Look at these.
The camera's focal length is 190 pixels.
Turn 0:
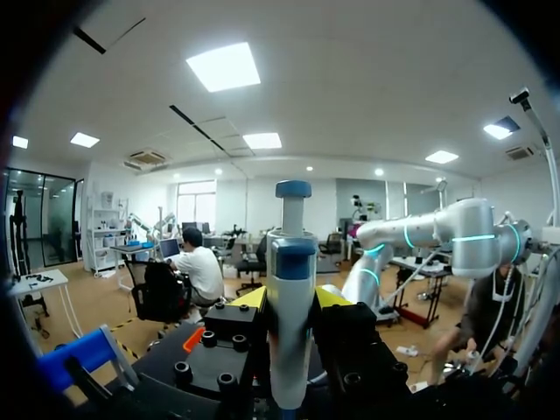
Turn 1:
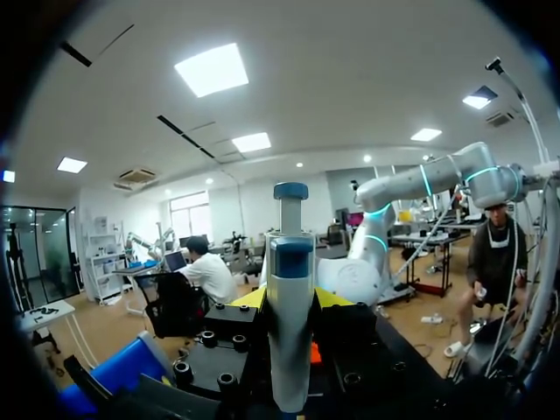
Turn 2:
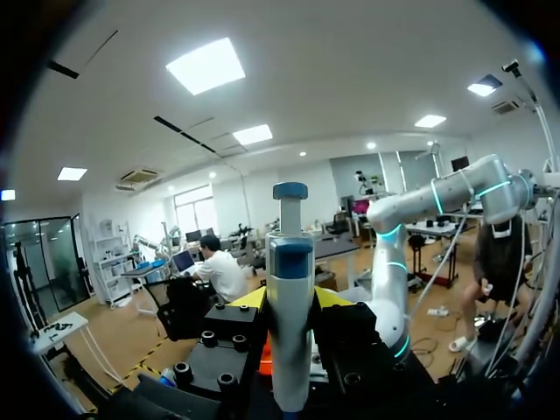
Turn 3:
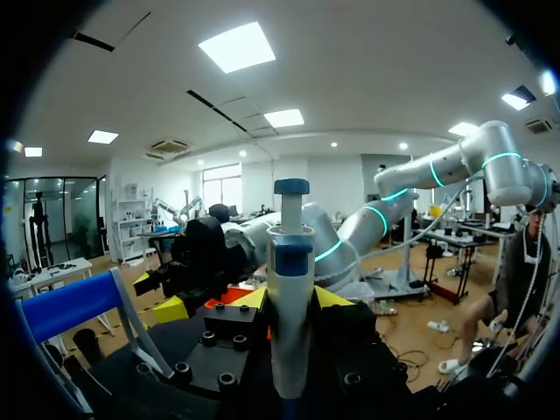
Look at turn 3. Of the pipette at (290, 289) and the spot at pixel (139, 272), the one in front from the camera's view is the pipette at (290, 289).
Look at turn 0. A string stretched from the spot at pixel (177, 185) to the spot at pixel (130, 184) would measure 1.9 m.
